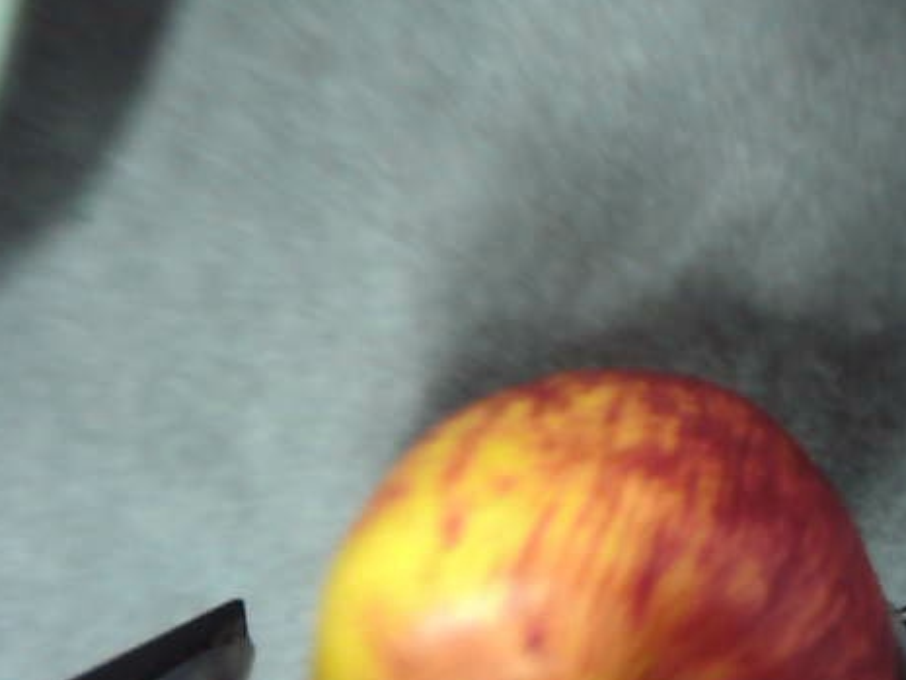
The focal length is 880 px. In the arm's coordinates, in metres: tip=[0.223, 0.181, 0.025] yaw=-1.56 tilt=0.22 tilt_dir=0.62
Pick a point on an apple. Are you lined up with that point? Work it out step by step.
Apple: at (649, 521)
Spot straight below the gripper: (564, 626)
Gap right in the image ~ 0.013 m
Gap up in the image ~ 0.026 m
Image right, in the arm's axes = (cos(yaw), sin(yaw)) = (cos(-1.56), sin(-1.56)) = (0.011, -1.000)
Image up, in the arm's axes = (-sin(yaw), cos(yaw)) = (1.000, 0.011)
Move = gap right * image right + gap up * image up = 0.013 * (0.011, -1.000) + 0.026 * (1.000, 0.011) = (0.026, -0.013) m
Goal = tip + move = (0.223, 0.181) + (0.026, -0.013) = (0.249, 0.168) m
Distance to move = sqrt(0.026**2 + (-0.013)**2) = 0.029 m
Lined up (within 0.02 m)? 0.029 >= 0.02, so no
